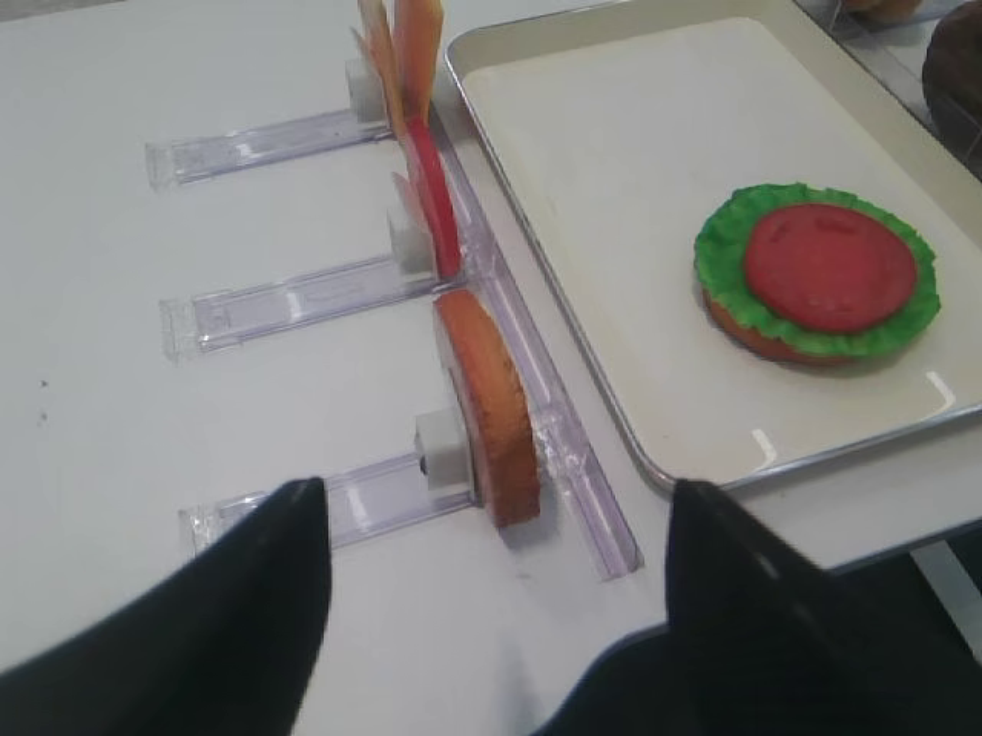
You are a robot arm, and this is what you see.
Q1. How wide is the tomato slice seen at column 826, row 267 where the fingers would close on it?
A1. I'd put it at 7.9 cm.

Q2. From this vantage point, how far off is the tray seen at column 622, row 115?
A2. Roughly 49.3 cm.

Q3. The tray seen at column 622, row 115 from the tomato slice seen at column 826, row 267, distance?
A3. Somewhere around 18.1 cm.

